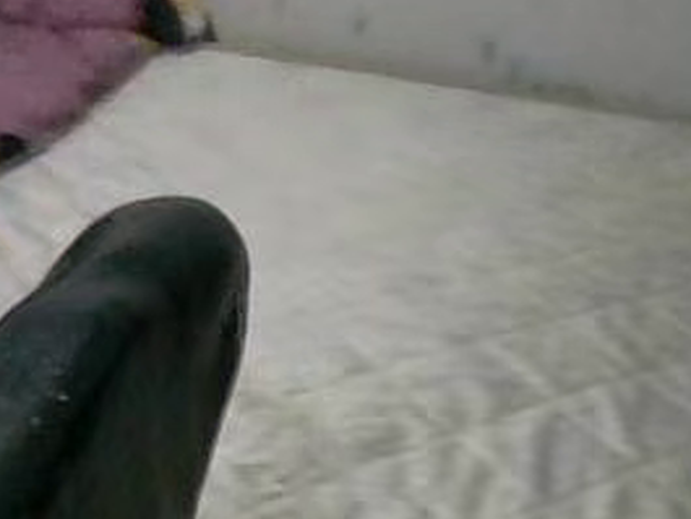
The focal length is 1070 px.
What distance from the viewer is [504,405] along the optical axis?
79.1 centimetres

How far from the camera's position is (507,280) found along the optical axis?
963 mm

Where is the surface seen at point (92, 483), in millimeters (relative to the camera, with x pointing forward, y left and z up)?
(71, 16, -14)

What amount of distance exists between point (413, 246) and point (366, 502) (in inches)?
14.28

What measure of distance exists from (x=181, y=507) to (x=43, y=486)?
2.7cm

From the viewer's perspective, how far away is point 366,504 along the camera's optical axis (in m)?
0.691

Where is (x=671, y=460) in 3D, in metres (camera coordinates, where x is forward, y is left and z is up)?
(0.741, -0.233, -0.145)

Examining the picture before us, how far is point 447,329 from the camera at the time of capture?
880mm

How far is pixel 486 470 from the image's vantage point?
723 mm

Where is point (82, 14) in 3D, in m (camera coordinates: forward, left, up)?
(1.397, 0.329, 0.312)

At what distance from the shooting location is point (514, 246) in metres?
1.023

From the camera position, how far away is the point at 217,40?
4.997 feet

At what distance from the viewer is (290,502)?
69.2cm

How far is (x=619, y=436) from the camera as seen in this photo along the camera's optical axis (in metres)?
0.764
